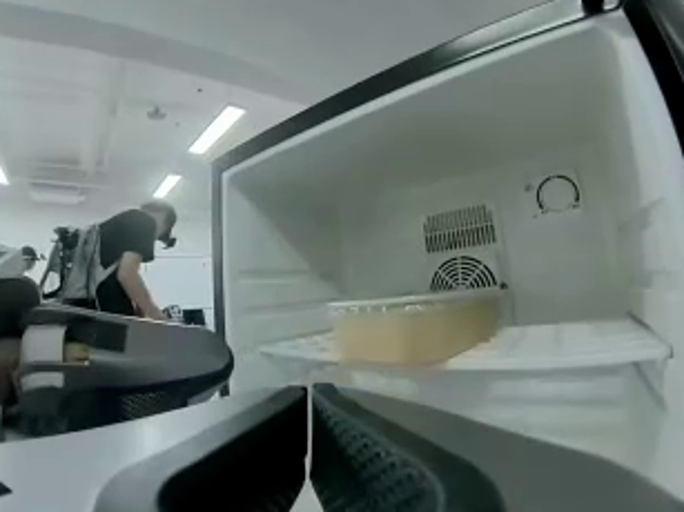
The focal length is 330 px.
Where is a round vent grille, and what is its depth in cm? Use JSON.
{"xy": [460, 272], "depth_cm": 38.0}
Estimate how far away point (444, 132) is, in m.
0.27
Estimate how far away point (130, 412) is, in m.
0.13
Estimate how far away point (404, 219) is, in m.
0.43
